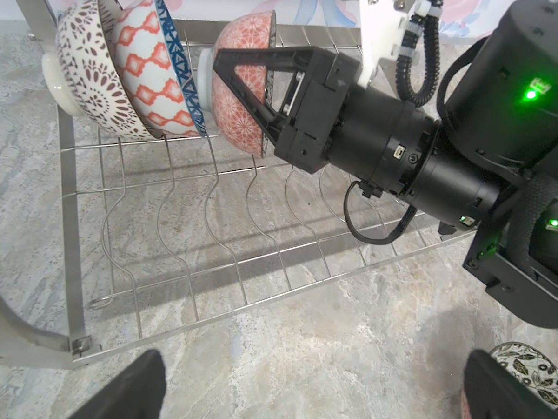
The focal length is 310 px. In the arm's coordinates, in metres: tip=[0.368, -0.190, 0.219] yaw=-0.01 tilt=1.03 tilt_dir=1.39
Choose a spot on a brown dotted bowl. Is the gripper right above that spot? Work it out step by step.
Brown dotted bowl: pixel (91, 64)
Where the gripper would land: (246, 381)
Error right in the image ≈ -0.137 m
Error up in the image ≈ 0.175 m
Image right, in the arm's axes = (cos(yaw), sin(yaw)) = (cos(-0.01), sin(-0.01)) = (1.000, -0.010)
Image up, in the arm's axes = (-sin(yaw), cos(yaw)) = (0.010, 1.000)
Move = error right × image right + error up × image up = -0.137 × (1.000, -0.010) + 0.175 × (0.010, 1.000) = (-0.135, 0.176) m
Goal = tip + move = (0.368, -0.190) + (-0.135, 0.176) = (0.233, -0.014) m
Distance to move = √((-0.135)² + 0.176²) = 0.222 m
Lined up (within 0.02 m)? 0.222 ≥ 0.02, so no
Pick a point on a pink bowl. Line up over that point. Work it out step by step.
Pink bowl: pixel (239, 45)
Where the gripper would land: (246, 381)
Error right in the image ≈ -0.042 m
Error up in the image ≈ 0.199 m
Image right, in the arm's axes = (cos(yaw), sin(yaw)) = (cos(-0.01), sin(-0.01)) = (1.000, -0.010)
Image up, in the arm's axes = (-sin(yaw), cos(yaw)) = (0.010, 1.000)
Move = error right × image right + error up × image up = -0.042 × (1.000, -0.010) + 0.199 × (0.010, 1.000) = (-0.040, 0.199) m
Goal = tip + move = (0.368, -0.190) + (-0.040, 0.199) = (0.328, 0.009) m
Distance to move = √((-0.040)² + 0.199²) = 0.203 m
Lined up before moving (within 0.02 m)? 0.203 ≥ 0.02, so no
